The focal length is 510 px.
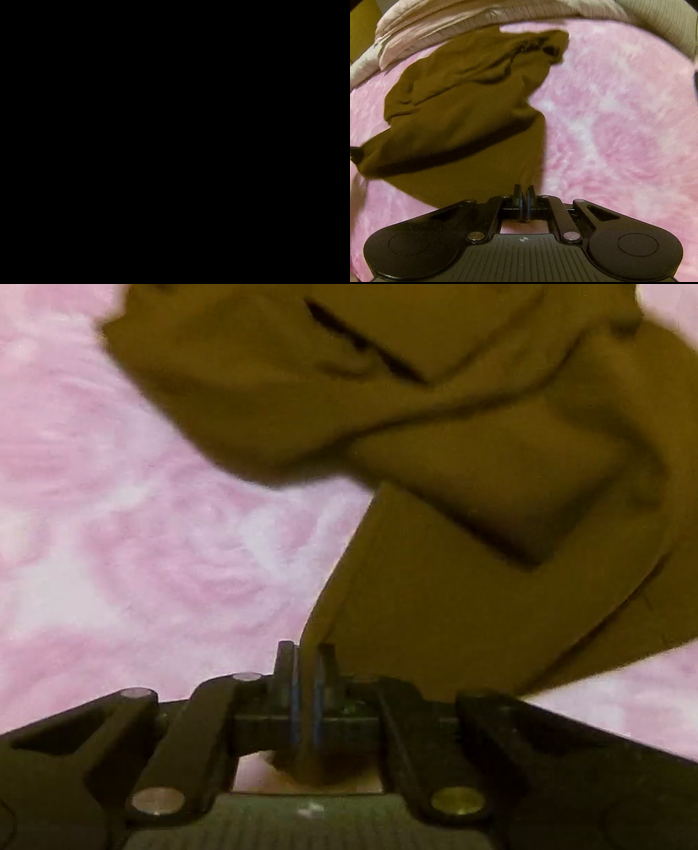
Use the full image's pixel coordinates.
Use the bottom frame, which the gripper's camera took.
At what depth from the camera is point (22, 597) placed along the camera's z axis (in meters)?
0.206

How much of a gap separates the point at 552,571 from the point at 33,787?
0.680 ft

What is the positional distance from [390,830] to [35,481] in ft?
0.820

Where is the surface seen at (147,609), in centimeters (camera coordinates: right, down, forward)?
(-8.8, 2.0, 21.4)

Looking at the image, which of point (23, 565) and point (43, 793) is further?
point (23, 565)

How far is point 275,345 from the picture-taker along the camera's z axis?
218 mm

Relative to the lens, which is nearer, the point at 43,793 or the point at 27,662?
the point at 43,793

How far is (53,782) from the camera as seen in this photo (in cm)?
6.2

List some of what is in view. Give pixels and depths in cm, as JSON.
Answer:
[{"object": "olive-brown garment", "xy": [392, 324], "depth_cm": 21.7}]

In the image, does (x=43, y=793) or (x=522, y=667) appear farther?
(x=522, y=667)

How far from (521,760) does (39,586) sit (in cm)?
21.9

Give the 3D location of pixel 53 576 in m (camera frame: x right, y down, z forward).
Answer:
(-0.137, 0.006, 0.213)

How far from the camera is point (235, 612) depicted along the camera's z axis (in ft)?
0.721

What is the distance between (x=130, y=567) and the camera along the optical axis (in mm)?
220

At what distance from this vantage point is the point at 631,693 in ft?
0.718

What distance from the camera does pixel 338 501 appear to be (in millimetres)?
245

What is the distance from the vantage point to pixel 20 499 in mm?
224

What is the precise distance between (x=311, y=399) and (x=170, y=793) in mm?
181
